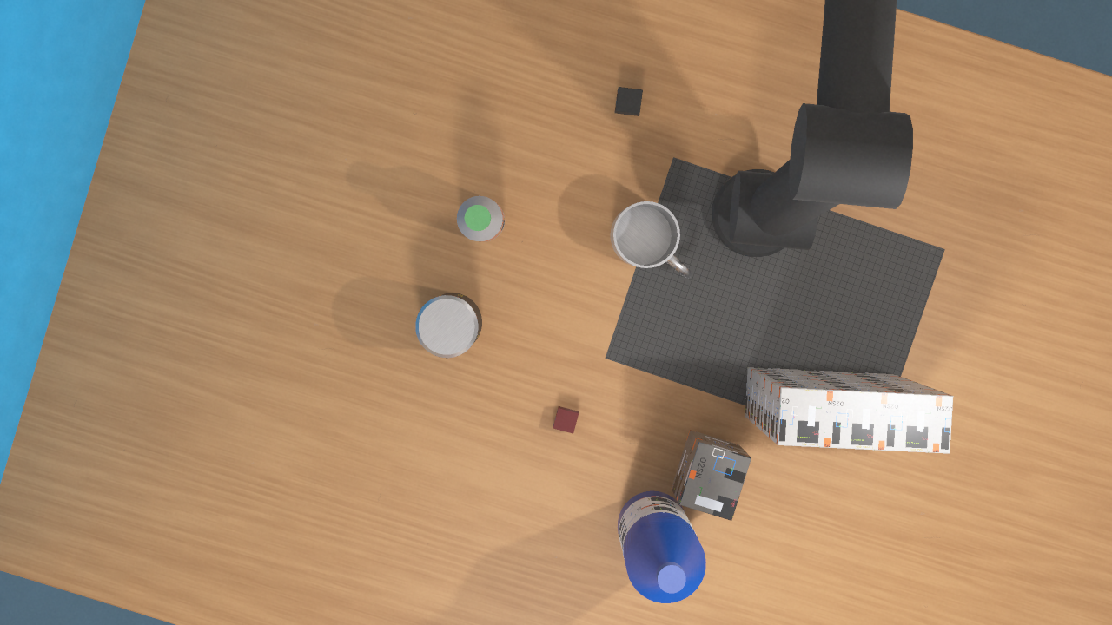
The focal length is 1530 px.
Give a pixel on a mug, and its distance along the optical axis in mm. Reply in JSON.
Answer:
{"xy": [647, 237], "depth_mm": 1899}

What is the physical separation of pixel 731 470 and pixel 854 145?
2.025 feet

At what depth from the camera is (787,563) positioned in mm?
1921

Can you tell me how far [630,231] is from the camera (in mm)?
1899

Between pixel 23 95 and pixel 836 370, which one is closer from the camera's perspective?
pixel 23 95

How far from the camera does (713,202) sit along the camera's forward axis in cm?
188.7

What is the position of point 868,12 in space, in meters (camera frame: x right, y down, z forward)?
(0.269, -0.258, 1.317)

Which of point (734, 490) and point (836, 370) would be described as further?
point (836, 370)

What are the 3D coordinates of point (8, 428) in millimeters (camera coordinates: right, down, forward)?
(-672, 142, 1878)

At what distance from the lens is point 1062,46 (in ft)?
8.360

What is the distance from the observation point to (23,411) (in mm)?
1911

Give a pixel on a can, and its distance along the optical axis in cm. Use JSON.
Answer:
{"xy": [448, 325], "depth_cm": 179.7}

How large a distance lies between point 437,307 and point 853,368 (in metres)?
0.529

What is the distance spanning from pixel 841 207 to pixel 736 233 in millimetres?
249

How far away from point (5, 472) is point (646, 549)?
32.64 inches

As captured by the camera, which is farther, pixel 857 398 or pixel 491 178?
pixel 491 178

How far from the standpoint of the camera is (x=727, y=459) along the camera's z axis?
1792mm

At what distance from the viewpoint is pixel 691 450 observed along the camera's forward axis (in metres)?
1.830

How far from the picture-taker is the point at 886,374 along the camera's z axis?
189.9cm
